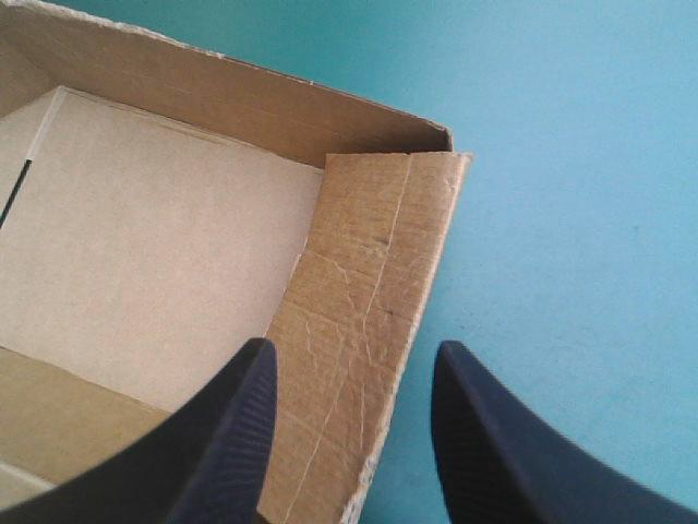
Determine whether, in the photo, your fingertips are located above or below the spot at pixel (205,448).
above
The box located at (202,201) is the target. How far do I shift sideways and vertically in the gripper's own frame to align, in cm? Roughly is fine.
left 9, down 3
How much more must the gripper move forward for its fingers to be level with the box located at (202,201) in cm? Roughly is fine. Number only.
23
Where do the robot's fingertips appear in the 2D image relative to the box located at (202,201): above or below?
below
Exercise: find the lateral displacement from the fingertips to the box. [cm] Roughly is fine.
left 9
